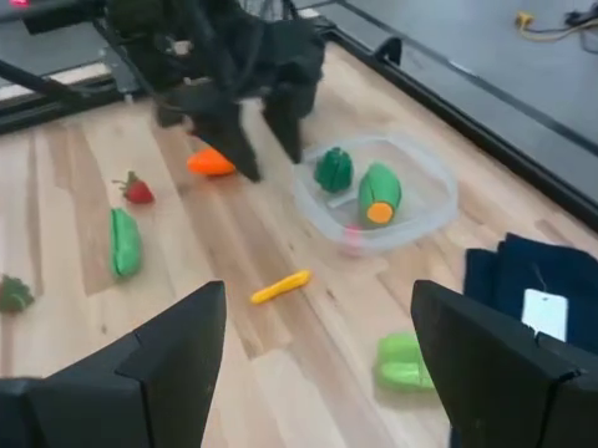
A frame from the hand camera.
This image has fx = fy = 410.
Of the spot at pixel (x=173, y=321) and the spot at pixel (x=597, y=351), which has the smaller depth? Reply in plain English.
Answer: The spot at pixel (x=173, y=321) and the spot at pixel (x=597, y=351) differ in depth, and the closer of them is the spot at pixel (x=173, y=321).
Need depth of the spot at pixel (x=411, y=45) from the camera. Use millimetres. Reply in plain English.
Answer: The distance between the lens and the spot at pixel (x=411, y=45) is 2724 mm.
Give me the depth of the spot at pixel (x=436, y=84). Use millimetres. Reply in plain English.
Answer: The camera sees the spot at pixel (x=436, y=84) at a depth of 2380 mm.
what is distance of the spot at pixel (x=537, y=265) to the camera
Use millimetres. Reply in plain English.
Answer: The distance between the lens and the spot at pixel (x=537, y=265) is 414 mm.
Is the spot at pixel (x=426, y=186) in excess of 1000 mm from the lens? Return a boolean.
Answer: False
Work out how far the spot at pixel (x=538, y=219) is from the camera's viewpoint. Use millimetres. Reply in plain English.
Answer: The distance from the camera to the spot at pixel (x=538, y=219) comes out to 482 mm.
